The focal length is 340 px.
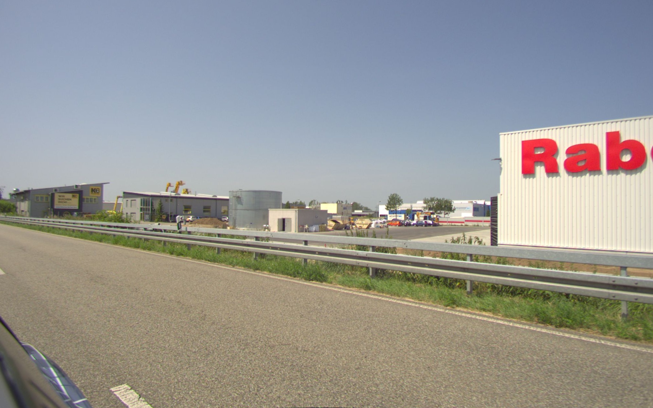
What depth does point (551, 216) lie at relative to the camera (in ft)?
69.9

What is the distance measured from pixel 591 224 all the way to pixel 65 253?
26.4 meters

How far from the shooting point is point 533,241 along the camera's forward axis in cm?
2183

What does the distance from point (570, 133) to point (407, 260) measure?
1554 cm

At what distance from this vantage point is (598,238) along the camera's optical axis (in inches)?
784

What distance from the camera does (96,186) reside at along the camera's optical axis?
245 ft

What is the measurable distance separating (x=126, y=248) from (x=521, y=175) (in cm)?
2309

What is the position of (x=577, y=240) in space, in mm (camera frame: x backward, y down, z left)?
(-20483, 2189, -15466)

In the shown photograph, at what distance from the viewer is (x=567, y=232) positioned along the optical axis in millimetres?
20798

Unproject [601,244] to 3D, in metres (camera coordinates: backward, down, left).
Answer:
(-19.80, 2.35, -16.35)

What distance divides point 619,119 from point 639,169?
299cm

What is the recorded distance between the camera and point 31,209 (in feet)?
217

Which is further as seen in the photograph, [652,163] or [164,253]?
[652,163]

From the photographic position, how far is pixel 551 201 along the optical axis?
21.3 m

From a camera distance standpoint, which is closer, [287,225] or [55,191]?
[287,225]

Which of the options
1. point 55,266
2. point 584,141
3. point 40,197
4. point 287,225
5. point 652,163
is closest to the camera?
point 55,266

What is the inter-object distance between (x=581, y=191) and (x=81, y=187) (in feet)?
278

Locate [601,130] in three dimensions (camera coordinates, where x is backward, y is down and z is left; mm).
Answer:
(-19953, -4155, -16489)

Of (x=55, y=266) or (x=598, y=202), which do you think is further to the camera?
(x=598, y=202)

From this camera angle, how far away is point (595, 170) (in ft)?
65.9

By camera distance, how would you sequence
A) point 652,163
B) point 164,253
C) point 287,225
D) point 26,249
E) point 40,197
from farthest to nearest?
point 40,197 > point 287,225 > point 652,163 > point 26,249 > point 164,253

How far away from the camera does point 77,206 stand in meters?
70.8

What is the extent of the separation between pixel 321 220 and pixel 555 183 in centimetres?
4464
